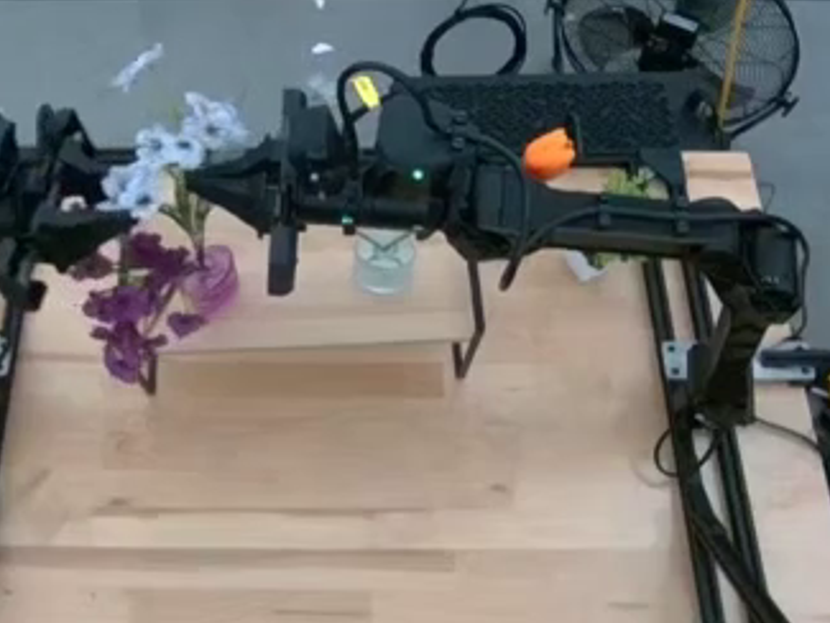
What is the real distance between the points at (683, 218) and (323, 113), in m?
0.299
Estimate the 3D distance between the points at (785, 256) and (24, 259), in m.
0.623
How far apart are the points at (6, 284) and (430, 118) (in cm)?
33.2
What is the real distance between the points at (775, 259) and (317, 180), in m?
0.399
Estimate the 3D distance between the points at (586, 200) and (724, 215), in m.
0.107
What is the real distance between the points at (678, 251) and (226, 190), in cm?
36.4
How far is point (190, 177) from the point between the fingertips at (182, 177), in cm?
1.0
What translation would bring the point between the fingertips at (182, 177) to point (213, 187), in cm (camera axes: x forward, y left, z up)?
-0.7, -2.6, -0.9
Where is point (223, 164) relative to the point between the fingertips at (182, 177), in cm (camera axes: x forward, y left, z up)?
-0.2, -3.3, 1.0
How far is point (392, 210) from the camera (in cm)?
64.5
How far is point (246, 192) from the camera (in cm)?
63.5
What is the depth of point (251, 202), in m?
0.658
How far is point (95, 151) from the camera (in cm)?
73.3
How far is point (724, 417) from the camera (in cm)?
91.2
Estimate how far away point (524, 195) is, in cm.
65.3
